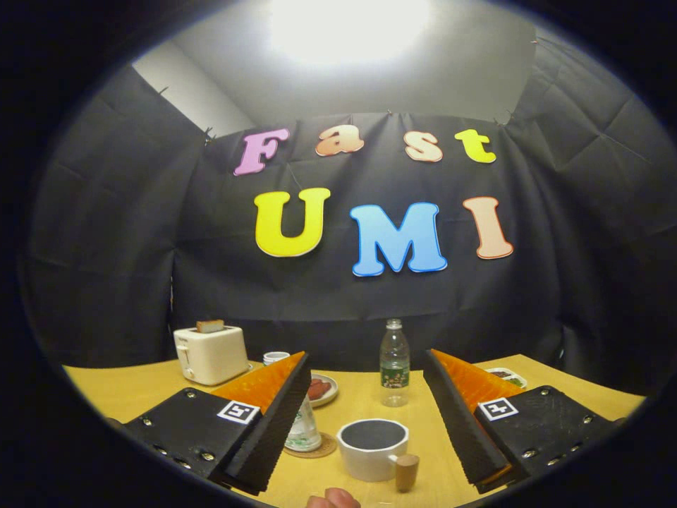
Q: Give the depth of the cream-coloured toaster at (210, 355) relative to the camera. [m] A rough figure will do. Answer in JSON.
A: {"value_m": 0.45}
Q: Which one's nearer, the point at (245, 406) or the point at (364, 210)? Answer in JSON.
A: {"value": "point at (245, 406)"}
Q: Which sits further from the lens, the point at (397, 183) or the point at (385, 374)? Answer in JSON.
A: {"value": "point at (397, 183)"}
